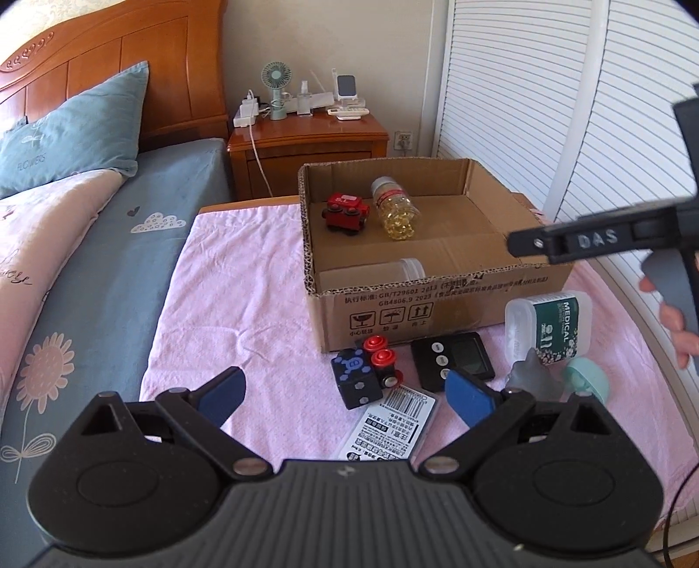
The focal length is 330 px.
At a constant speed, which of the red toy seen at (x=345, y=213) or the black-and-red cube toy seen at (x=365, y=369) would the camera reach later if heading straight for it?
(A) the red toy (B) the black-and-red cube toy
A
If the red toy seen at (x=345, y=213) were mistakenly moved to exactly where the black timer is, would it shift to the left or right?
(A) right (B) left
A
If the black timer and the red toy seen at (x=345, y=213) were both pushed rightward across the camera's view, which of the black timer or the red toy seen at (x=345, y=213) would be in the lead?
(A) the red toy (B) the black timer
B
